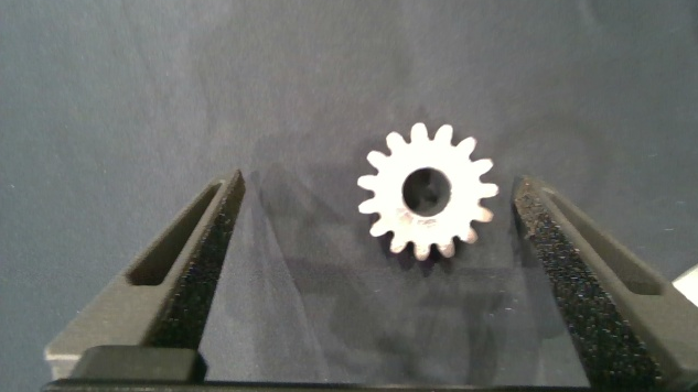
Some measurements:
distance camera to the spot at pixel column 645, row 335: 0.067 m
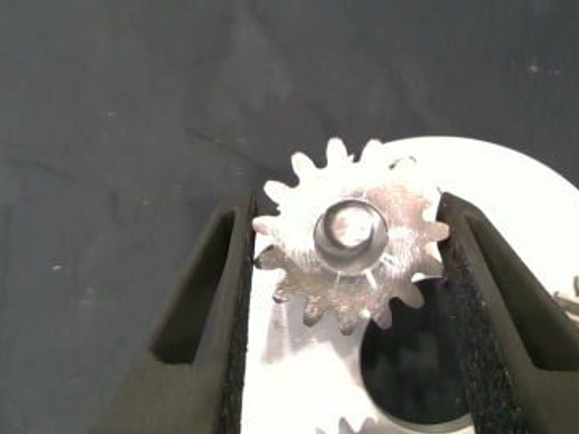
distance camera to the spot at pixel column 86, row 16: 0.164 m
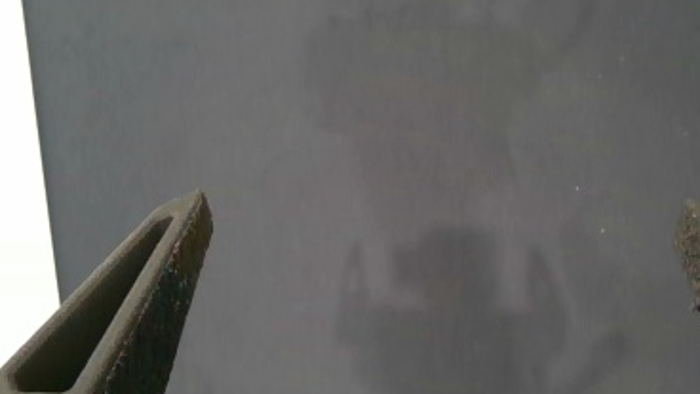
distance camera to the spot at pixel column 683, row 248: 0.119 m
